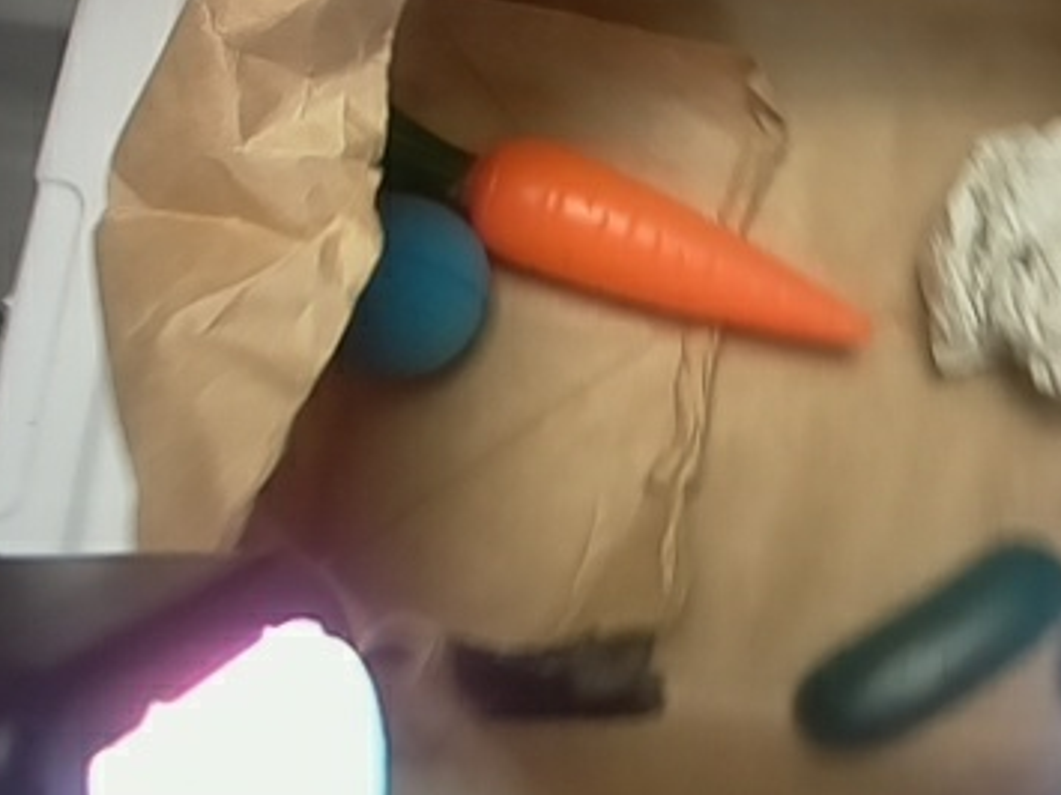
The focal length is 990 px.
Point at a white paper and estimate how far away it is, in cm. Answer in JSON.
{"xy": [1038, 264], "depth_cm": 21.4}
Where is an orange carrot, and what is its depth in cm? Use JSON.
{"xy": [656, 243], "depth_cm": 21.9}
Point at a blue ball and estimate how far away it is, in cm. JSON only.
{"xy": [419, 294], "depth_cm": 20.2}
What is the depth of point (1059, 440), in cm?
24.0
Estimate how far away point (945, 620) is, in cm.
22.3
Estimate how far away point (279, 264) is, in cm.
13.5
